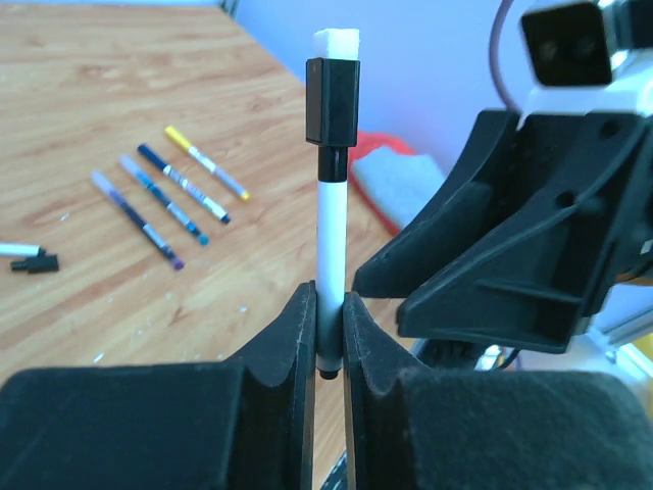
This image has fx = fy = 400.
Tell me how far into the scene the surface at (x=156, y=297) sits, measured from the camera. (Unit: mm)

approximately 381mm

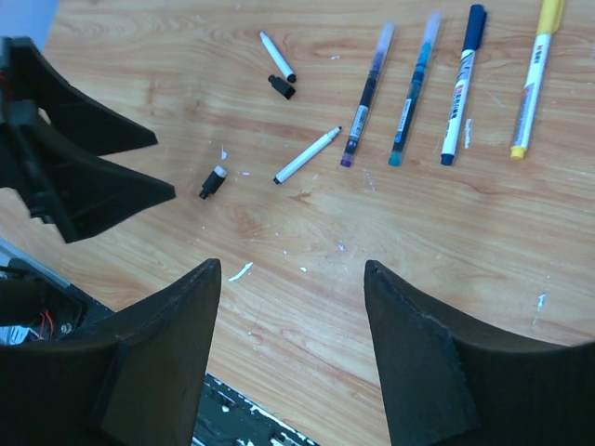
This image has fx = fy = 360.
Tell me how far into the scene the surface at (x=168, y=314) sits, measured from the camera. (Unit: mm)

approximately 89mm

